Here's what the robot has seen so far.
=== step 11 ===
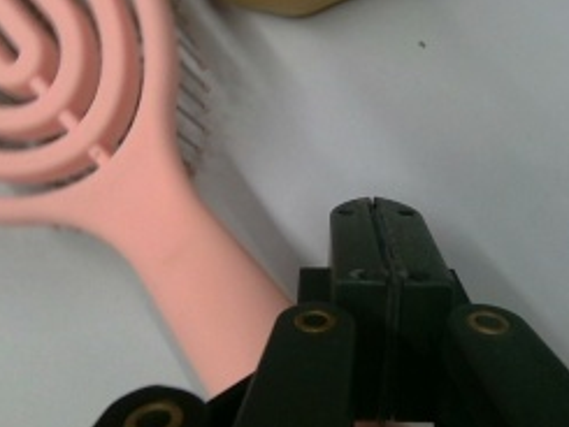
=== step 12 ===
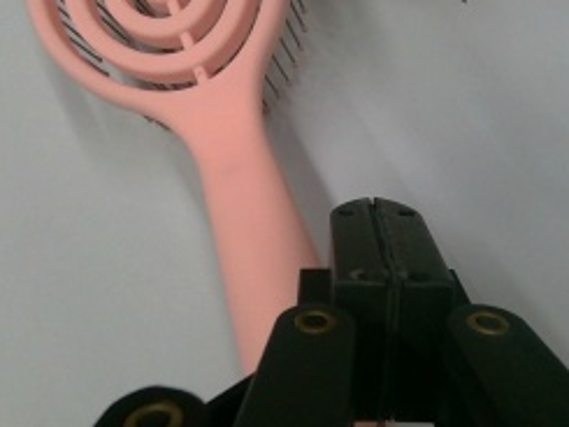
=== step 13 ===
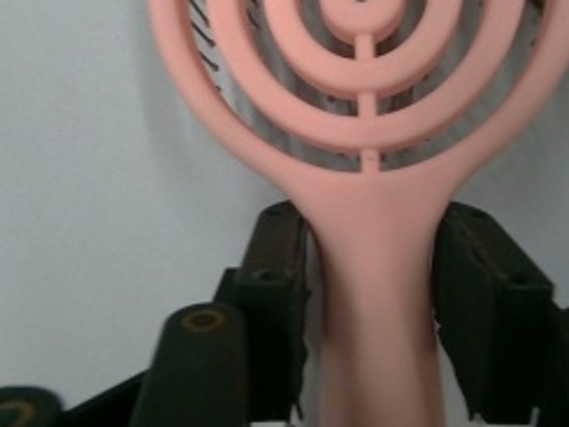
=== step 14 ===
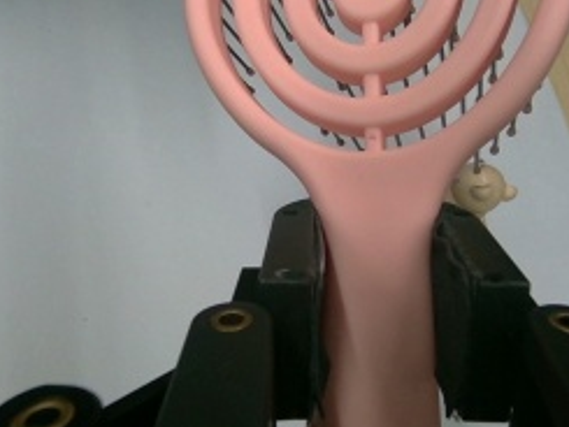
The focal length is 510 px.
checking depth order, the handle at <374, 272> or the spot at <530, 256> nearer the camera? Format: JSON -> {"result": "handle at <374, 272>"}
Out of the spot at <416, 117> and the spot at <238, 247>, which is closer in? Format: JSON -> {"result": "spot at <416, 117>"}
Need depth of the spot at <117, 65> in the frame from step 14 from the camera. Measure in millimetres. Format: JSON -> {"result_mm": 334}
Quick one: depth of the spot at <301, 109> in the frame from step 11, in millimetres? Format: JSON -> {"result_mm": 134}
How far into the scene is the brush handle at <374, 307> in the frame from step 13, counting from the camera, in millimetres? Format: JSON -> {"result_mm": 81}
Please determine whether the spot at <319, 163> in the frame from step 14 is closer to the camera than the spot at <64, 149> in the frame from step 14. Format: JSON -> {"result": true}
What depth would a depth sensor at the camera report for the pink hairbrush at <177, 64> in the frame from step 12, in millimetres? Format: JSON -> {"result_mm": 131}
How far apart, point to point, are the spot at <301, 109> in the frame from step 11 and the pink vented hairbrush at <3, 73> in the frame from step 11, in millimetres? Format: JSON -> {"result_mm": 68}
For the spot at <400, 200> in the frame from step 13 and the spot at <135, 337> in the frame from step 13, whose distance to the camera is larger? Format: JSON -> {"result": "spot at <135, 337> in the frame from step 13"}
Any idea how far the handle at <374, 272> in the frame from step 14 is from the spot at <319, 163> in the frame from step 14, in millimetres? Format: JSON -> {"result_mm": 19}
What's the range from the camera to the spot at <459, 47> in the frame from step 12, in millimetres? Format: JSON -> {"result_mm": 153}
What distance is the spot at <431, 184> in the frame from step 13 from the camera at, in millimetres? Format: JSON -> {"result_mm": 82}
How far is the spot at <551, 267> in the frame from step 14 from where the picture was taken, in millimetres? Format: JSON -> {"result_mm": 349}
